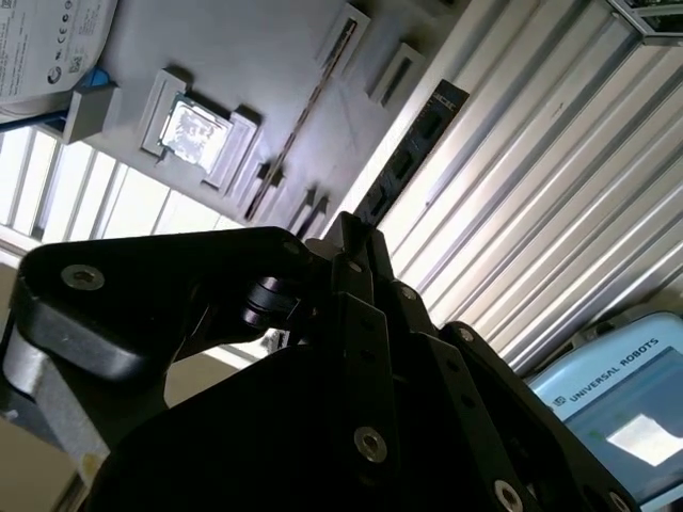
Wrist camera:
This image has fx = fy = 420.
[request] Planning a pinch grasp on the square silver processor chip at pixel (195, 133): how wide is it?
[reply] About 3.7 centimetres.
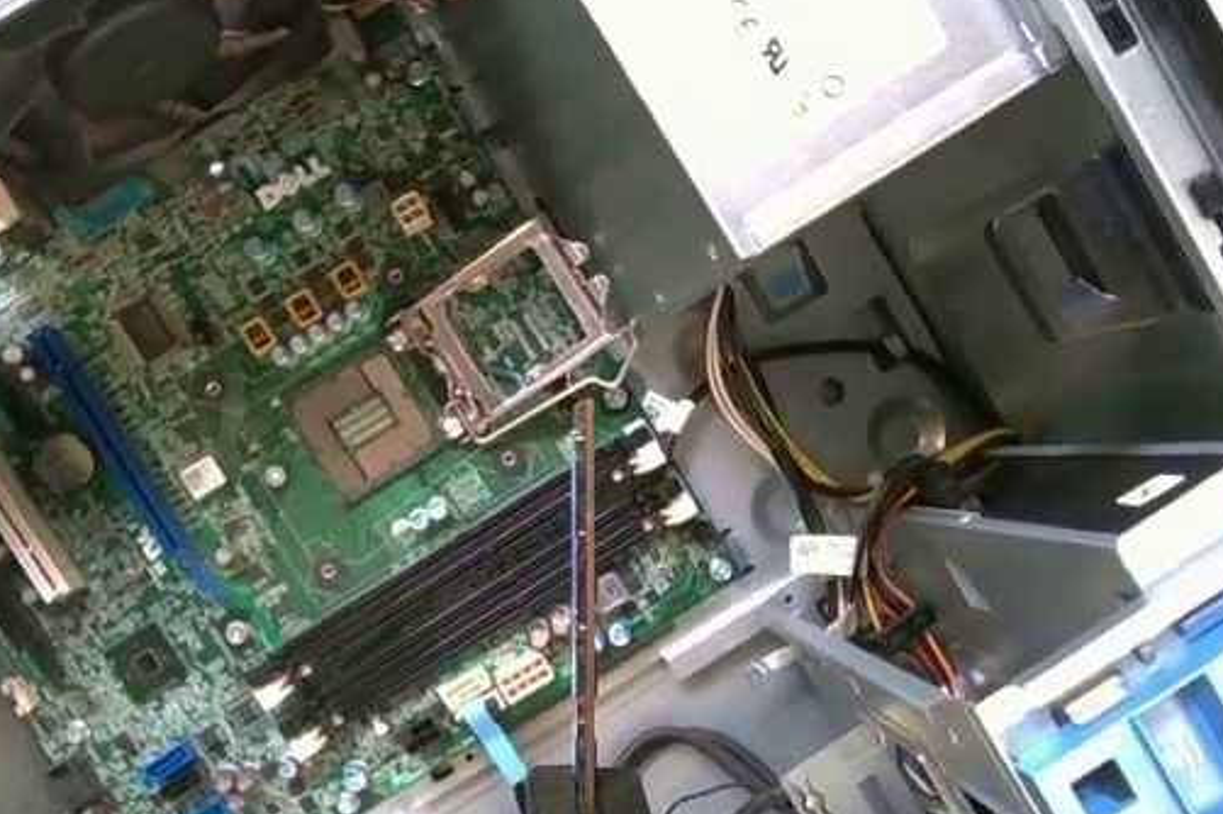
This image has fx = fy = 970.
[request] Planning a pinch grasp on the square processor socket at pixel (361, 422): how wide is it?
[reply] About 4.0 centimetres.
